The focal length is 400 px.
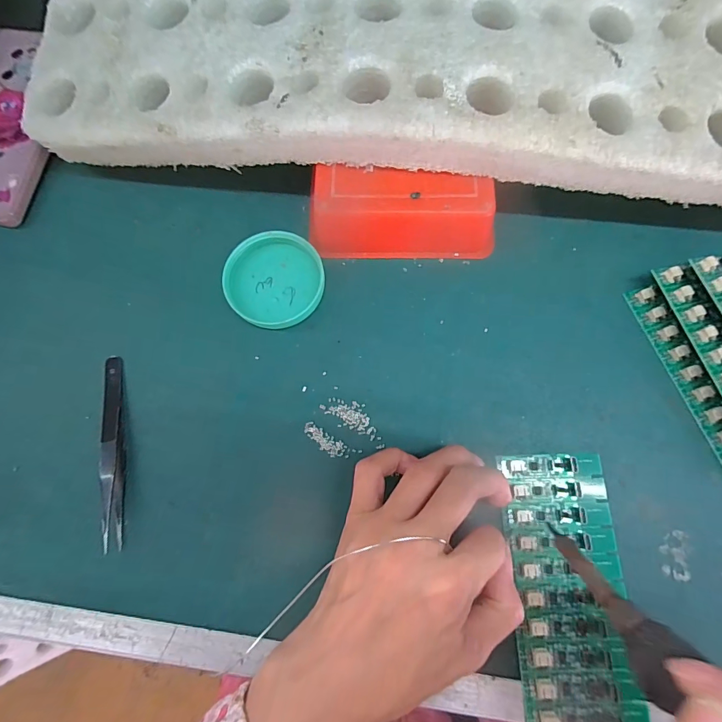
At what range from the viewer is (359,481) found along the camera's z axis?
216mm

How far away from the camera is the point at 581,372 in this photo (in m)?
0.251

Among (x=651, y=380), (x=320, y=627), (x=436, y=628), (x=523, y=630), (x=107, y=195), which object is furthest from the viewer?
(x=107, y=195)

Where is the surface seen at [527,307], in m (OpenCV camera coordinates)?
(0.111, -0.036, 0.260)

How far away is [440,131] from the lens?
0.698 feet

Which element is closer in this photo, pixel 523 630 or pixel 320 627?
pixel 320 627

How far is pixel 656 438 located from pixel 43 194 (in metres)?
0.451

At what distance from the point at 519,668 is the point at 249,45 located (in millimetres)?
390

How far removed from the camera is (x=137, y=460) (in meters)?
0.254

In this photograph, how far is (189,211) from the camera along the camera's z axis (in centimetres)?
29.2

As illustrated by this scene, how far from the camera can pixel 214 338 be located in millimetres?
268

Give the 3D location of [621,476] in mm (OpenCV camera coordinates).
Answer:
(156, 69, 235)

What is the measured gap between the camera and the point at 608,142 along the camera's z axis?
21.3 centimetres

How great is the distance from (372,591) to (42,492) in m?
0.216

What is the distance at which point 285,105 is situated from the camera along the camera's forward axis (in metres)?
0.226

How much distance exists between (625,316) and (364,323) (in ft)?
0.568

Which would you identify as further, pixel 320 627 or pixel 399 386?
pixel 399 386

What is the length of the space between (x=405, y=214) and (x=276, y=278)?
98 mm

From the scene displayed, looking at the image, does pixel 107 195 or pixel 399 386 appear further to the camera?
pixel 107 195

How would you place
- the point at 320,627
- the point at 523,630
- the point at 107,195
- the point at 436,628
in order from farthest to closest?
1. the point at 107,195
2. the point at 523,630
3. the point at 320,627
4. the point at 436,628

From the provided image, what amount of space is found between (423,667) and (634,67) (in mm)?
332

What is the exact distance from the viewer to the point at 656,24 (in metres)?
0.225

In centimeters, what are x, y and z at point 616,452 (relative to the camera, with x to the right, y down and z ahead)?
(15.5, 5.5, 23.8)
